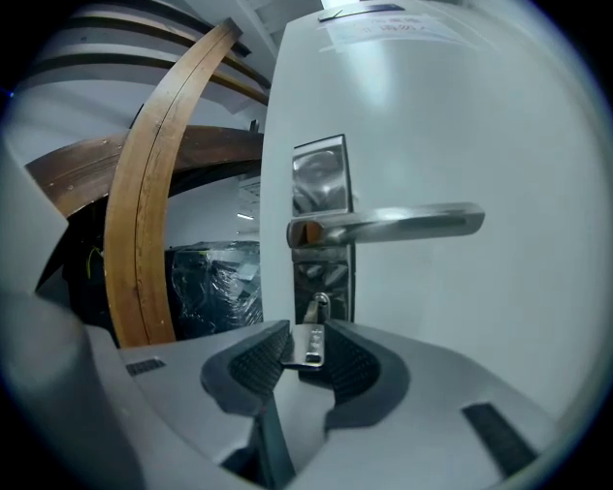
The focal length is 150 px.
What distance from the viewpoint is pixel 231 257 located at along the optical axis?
0.68 m

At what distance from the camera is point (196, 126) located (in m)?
0.44

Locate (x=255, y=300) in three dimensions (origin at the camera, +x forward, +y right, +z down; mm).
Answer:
(749, -278, 305)

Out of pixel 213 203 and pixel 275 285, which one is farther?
pixel 213 203

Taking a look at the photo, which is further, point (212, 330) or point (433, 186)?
point (212, 330)

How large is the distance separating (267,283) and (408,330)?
171mm

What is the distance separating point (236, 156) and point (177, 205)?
1.04m

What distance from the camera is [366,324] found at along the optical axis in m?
0.13

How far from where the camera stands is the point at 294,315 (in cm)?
16.8

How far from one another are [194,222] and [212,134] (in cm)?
115.7

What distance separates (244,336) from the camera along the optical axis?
0.08 metres

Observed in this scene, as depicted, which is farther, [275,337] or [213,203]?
[213,203]

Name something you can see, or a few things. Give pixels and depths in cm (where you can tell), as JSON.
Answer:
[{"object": "key", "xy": [308, 347]}, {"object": "lever handle", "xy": [394, 224], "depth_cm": 6.9}, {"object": "white door", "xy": [461, 112]}, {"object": "lock", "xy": [324, 301], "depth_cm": 14.7}, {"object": "bright steel plate", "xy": [322, 177], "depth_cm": 15.2}]

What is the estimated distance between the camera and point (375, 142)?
0.425ft

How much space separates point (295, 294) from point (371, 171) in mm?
158

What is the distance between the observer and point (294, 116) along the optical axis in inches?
6.88

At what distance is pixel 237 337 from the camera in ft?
0.24

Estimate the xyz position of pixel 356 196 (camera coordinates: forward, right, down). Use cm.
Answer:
(13.9, 5.0, -4.9)
